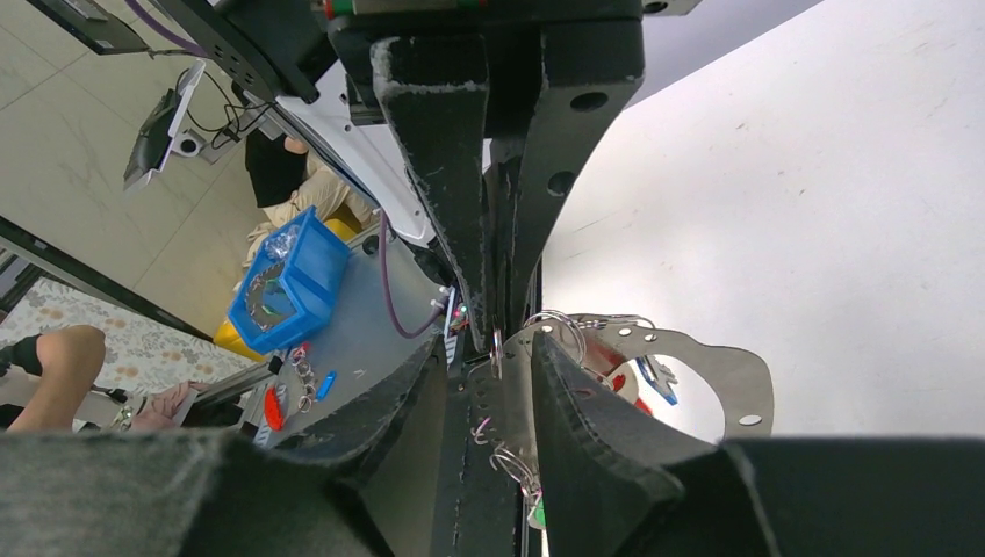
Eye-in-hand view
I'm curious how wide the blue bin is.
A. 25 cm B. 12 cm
A

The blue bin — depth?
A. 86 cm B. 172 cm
A

